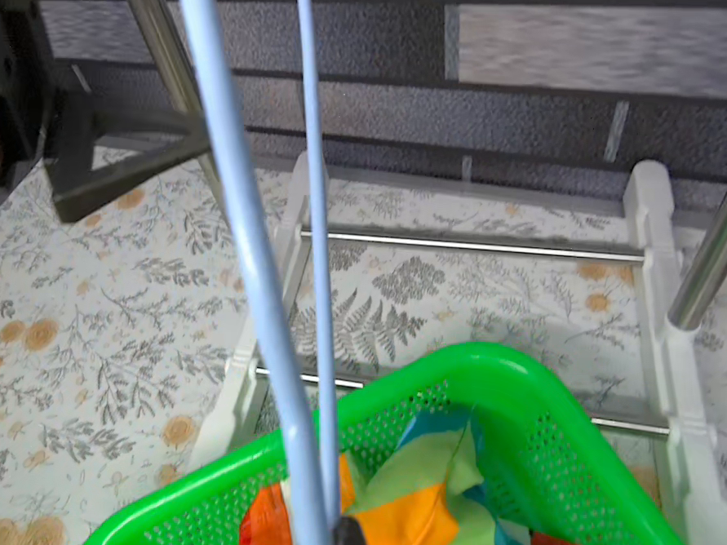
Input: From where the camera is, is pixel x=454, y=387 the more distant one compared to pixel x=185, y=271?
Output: no
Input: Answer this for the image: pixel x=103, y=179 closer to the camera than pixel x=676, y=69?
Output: yes
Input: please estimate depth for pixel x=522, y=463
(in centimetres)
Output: about 45.8 centimetres
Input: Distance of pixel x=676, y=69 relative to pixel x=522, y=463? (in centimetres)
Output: about 36.1 centimetres
